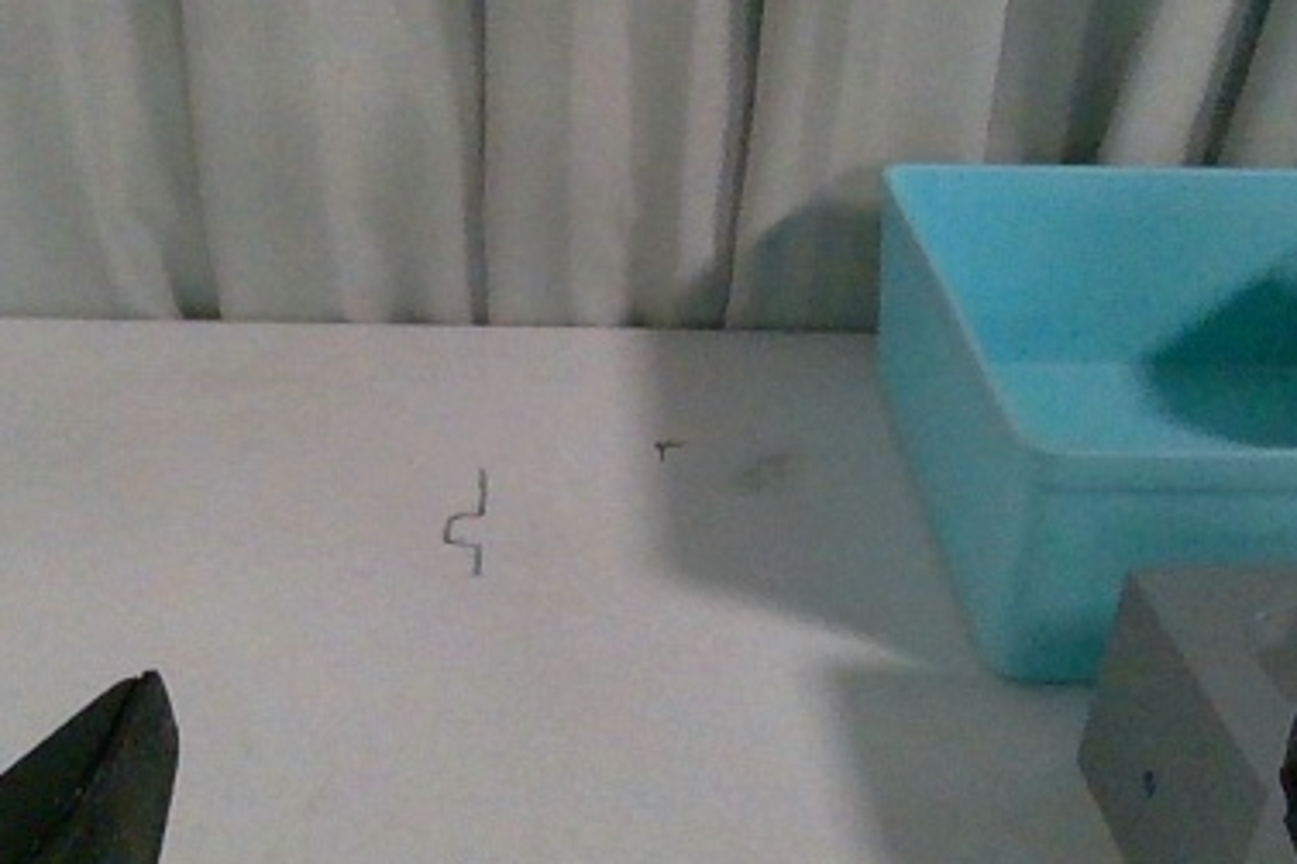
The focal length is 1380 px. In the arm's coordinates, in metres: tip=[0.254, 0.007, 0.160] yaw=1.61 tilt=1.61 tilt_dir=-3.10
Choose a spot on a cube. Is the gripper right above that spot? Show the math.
Cube: pixel (1216, 655)
Spot straight below the gripper: below the picture
Error right in the picture ≈ 0.174 m
Error up in the picture ≈ 0.219 m
Picture right, in the arm's axes = (cos(yaw), sin(yaw)) = (cos(1.61), sin(1.61)) = (-0.039, 0.999)
Picture up, in the arm's axes = (-sin(yaw), cos(yaw)) = (-0.999, -0.039)
Move = error right * picture right + error up * picture up = 0.174 * (-0.039, 0.999) + 0.219 * (-0.999, -0.039) = (-0.226, 0.165) m
New position = tip + move = (0.254, 0.007) + (-0.226, 0.165) = (0.028, 0.172) m
Length of the move = sqrt((-0.226)^2 + 0.165^2) = 0.280 m
Lined up (within 0.02 m)? 0.280 >= 0.02, so no
